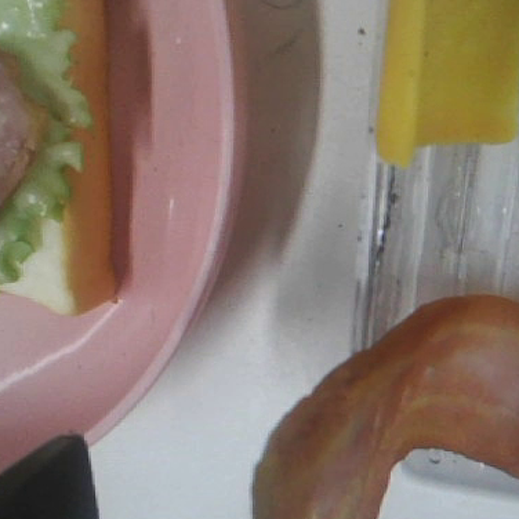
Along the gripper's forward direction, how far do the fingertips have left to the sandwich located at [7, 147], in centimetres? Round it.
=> I'd say 5cm.
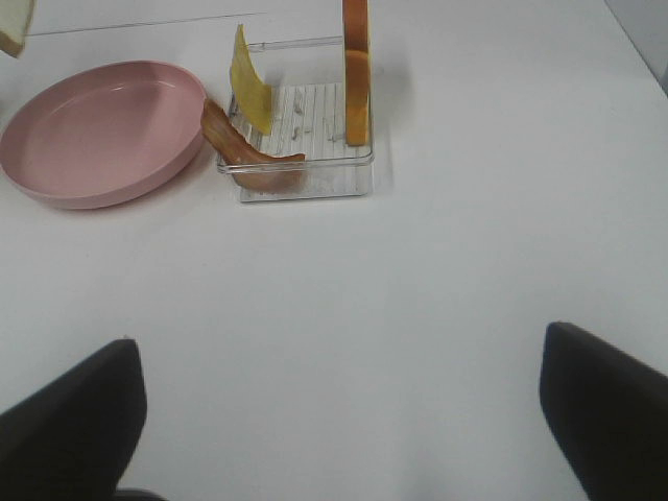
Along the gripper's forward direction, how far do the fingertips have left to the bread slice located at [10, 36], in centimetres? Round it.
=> I'd say 33cm.
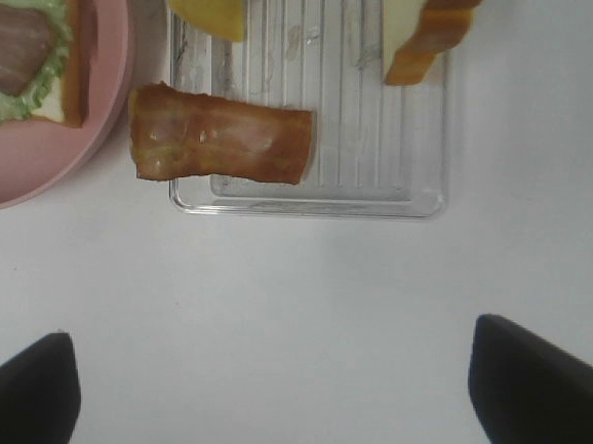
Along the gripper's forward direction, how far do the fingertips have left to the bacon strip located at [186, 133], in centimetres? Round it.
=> I'd say 15cm.
